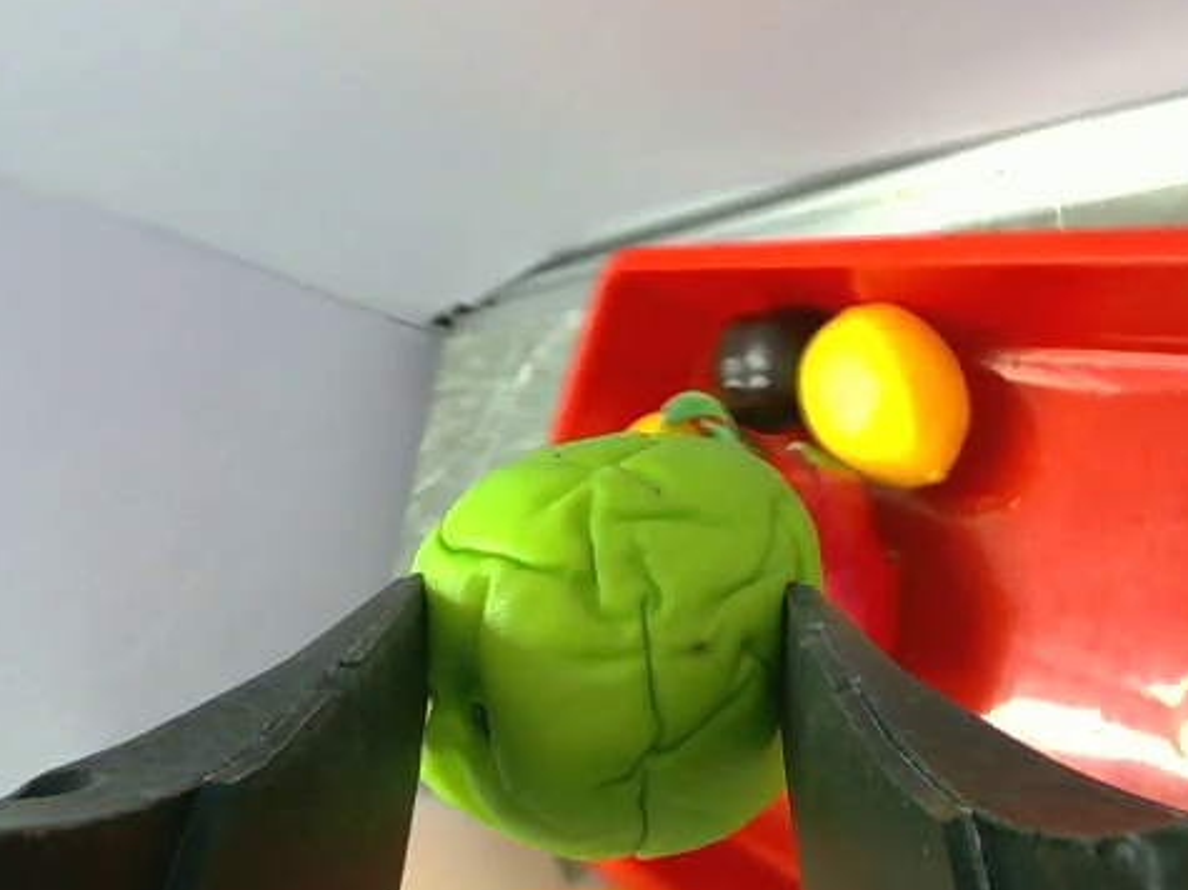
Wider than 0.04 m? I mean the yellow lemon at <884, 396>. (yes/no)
yes
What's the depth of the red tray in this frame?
around 0.361 m
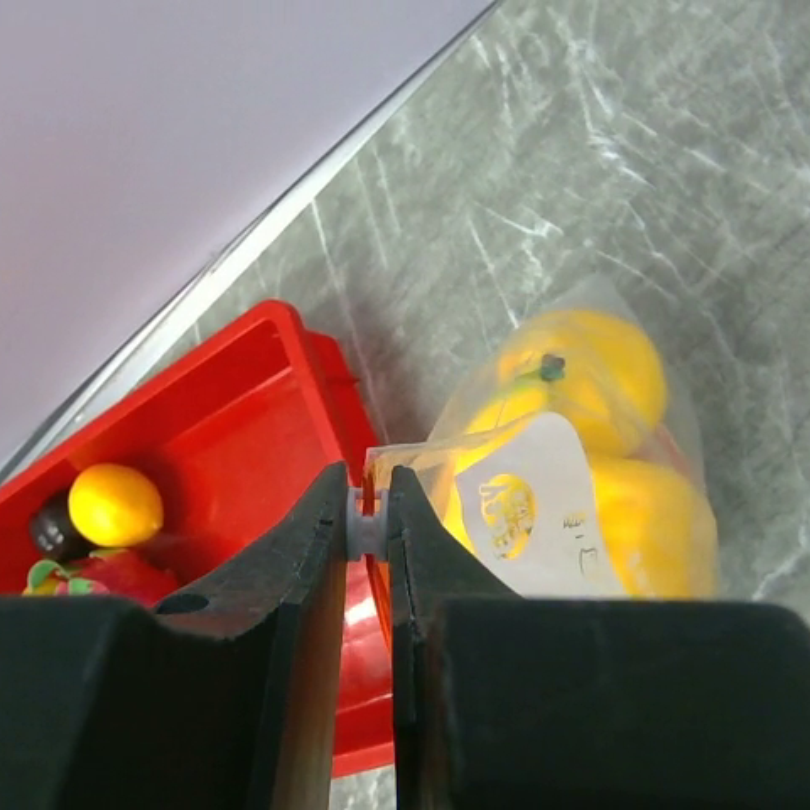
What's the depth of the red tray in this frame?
around 0.541 m
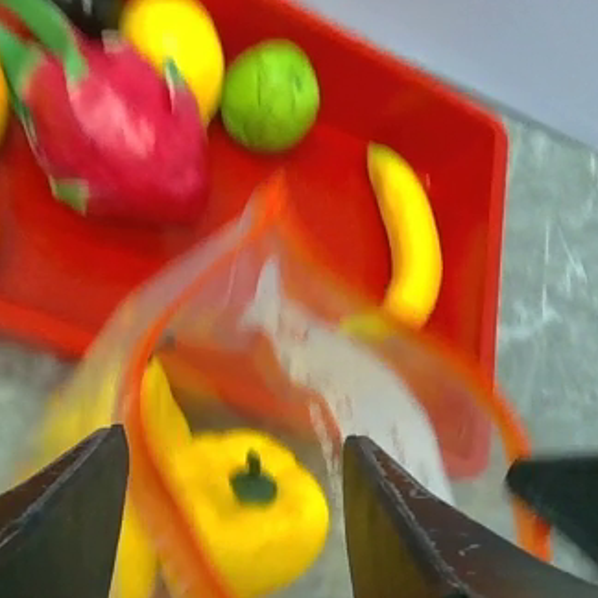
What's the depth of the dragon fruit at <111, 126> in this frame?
around 0.395 m
